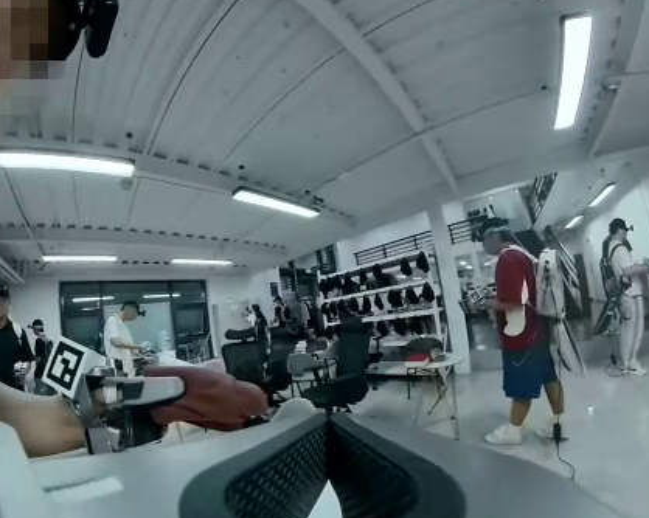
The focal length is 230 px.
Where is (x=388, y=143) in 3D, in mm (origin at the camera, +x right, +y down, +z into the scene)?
(671, -1254, 2393)

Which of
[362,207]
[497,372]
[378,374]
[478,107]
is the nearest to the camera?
[478,107]

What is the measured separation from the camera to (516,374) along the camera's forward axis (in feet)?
3.76

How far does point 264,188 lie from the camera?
2942 mm

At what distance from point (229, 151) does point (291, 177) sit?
2.737 ft

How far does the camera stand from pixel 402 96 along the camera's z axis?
159.2cm

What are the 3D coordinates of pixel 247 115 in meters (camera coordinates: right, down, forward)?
(-0.639, -1.214, 1.823)

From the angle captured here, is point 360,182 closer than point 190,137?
No

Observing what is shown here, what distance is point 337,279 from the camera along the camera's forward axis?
3.82 meters

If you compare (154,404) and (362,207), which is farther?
(362,207)

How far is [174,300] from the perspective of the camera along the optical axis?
434.9 cm

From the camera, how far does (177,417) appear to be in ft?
0.75

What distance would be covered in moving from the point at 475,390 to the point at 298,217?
11.794 ft

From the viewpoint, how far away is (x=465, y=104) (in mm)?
1826

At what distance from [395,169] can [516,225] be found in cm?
620.0

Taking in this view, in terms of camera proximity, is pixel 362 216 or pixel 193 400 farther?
pixel 362 216

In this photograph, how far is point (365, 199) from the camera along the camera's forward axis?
11.923ft

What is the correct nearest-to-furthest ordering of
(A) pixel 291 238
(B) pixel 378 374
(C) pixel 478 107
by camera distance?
(C) pixel 478 107 < (B) pixel 378 374 < (A) pixel 291 238

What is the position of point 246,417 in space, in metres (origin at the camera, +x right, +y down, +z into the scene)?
(-0.106, 0.204, 0.254)

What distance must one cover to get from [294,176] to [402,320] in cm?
235.1

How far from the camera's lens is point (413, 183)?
10.760 ft

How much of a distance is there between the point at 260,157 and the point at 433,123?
1776 mm

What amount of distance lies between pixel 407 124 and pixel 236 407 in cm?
257.8
